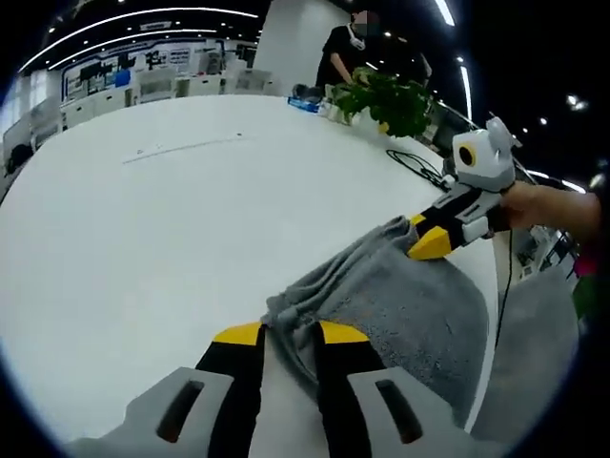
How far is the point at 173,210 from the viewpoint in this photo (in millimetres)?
181

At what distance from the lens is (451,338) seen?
0.372 feet

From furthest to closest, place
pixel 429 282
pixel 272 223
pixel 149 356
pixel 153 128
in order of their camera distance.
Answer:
1. pixel 153 128
2. pixel 272 223
3. pixel 429 282
4. pixel 149 356

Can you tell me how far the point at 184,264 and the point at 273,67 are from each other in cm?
351.3

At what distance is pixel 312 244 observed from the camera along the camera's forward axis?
198 mm

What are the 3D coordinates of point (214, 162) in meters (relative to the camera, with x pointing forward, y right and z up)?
(0.267, -0.123, 0.102)

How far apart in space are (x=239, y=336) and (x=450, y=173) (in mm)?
884

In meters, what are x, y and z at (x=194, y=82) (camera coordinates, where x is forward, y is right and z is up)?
(1.642, -1.216, 1.746)

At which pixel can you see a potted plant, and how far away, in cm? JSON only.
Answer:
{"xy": [386, 96], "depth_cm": 51.5}

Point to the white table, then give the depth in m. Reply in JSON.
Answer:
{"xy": [143, 239], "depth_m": 0.145}

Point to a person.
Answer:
[348,52]

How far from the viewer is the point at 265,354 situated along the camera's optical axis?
0.371 ft

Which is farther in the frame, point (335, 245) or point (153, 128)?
point (153, 128)

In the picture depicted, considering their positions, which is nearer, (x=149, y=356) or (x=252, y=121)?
(x=149, y=356)

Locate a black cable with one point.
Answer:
(415,163)

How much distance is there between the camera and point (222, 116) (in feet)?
1.48

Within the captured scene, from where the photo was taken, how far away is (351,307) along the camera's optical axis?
0.13 m

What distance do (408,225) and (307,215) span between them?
0.12 meters

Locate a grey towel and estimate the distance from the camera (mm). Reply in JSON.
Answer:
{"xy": [400, 305], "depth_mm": 135}

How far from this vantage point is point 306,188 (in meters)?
0.27

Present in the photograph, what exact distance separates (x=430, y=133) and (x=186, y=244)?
22.694ft

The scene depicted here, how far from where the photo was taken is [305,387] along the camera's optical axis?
101 mm
